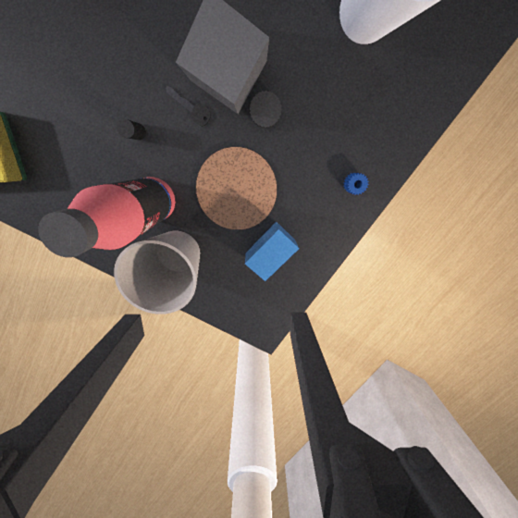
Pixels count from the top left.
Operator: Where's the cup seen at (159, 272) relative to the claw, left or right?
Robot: left
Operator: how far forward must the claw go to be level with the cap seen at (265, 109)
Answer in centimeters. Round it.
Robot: 21 centimeters
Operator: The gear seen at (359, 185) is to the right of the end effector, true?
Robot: yes
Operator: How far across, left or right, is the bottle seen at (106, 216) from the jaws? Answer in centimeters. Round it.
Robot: left 9 centimeters
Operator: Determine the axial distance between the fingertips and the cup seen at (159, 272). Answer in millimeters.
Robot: 205 millimeters
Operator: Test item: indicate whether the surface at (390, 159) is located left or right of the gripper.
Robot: right
